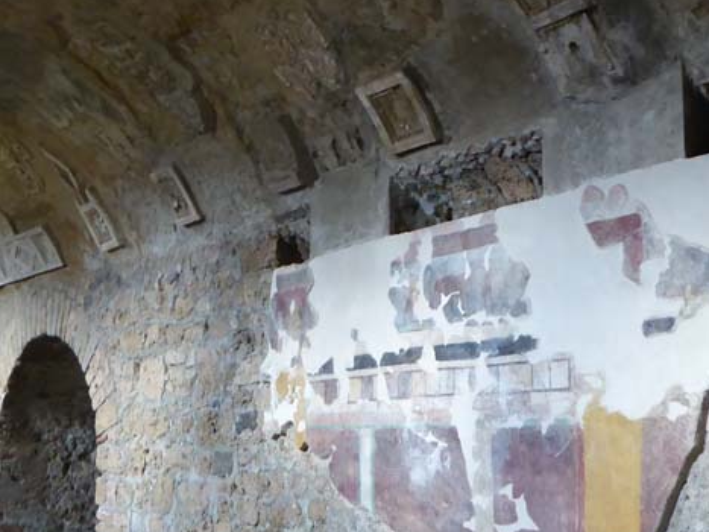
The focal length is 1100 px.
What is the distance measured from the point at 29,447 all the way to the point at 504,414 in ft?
16.5

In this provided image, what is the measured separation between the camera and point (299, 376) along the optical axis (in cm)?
523

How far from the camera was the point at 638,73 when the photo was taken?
3.95m

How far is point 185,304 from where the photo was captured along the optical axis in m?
6.12

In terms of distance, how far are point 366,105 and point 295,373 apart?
131 cm

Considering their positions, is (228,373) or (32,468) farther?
(32,468)

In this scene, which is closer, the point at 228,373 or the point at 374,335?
the point at 374,335

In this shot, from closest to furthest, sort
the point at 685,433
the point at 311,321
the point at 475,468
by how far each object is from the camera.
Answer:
the point at 685,433 → the point at 475,468 → the point at 311,321

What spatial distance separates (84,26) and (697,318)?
11.0ft

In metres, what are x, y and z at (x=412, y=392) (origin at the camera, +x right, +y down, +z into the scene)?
(0.24, 0.53, 4.60)

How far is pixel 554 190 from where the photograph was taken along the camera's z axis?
423 centimetres

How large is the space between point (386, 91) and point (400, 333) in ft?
3.40

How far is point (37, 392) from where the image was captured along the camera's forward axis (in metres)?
8.16

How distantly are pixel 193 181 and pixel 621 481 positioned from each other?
3.09 meters

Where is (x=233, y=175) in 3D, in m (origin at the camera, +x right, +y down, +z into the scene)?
(-0.63, -0.46, 5.76)

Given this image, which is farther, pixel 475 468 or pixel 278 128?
pixel 278 128

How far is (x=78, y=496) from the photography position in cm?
824

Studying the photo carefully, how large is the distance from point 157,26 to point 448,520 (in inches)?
106

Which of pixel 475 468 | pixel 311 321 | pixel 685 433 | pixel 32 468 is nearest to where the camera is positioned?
pixel 685 433

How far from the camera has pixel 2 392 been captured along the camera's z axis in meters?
8.08

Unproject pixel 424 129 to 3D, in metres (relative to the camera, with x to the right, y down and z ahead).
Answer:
(0.30, -0.57, 4.76)

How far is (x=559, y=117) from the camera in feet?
14.0

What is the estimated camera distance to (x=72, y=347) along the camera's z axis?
7.17 metres
